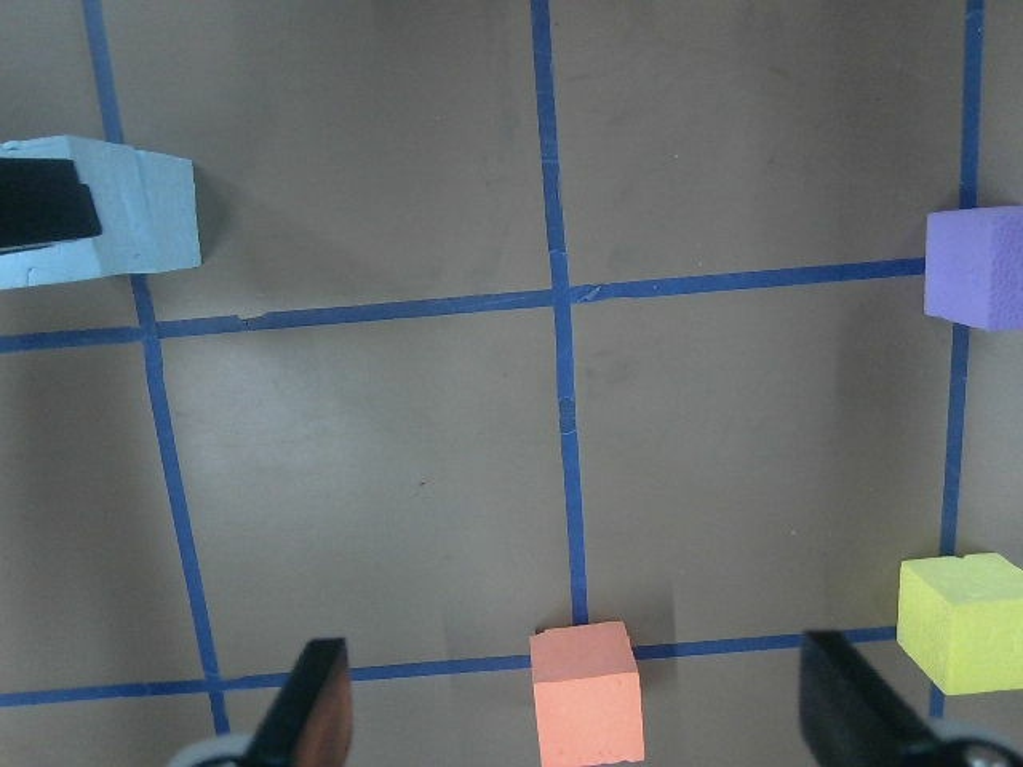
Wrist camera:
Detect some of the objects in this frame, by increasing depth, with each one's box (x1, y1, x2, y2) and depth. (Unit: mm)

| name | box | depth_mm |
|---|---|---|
| purple foam block | [925, 206, 1023, 331] | 383 |
| yellow foam block | [897, 553, 1023, 695] | 416 |
| orange foam block | [531, 622, 644, 767] | 420 |

